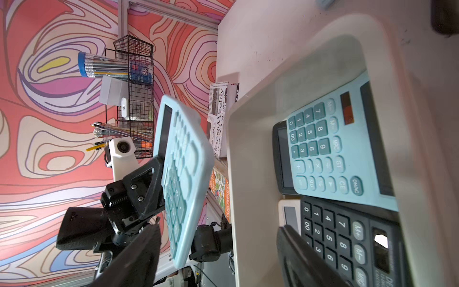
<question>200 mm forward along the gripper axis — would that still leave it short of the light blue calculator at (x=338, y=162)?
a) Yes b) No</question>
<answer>b</answer>
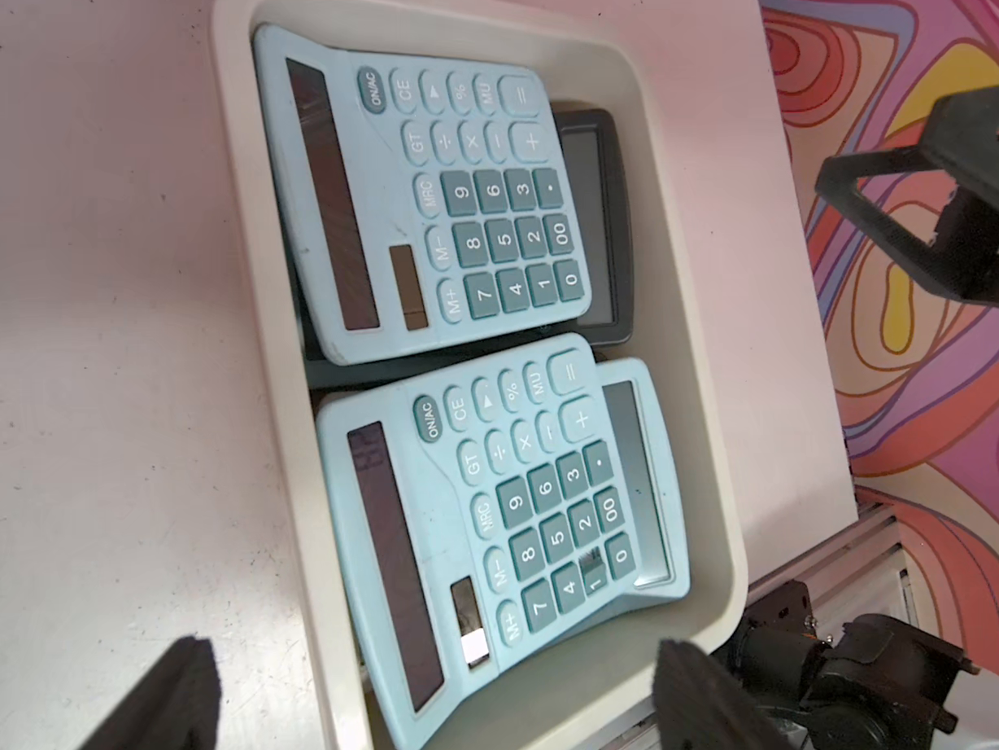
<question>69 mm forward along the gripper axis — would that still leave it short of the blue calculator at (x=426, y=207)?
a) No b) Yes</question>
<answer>b</answer>
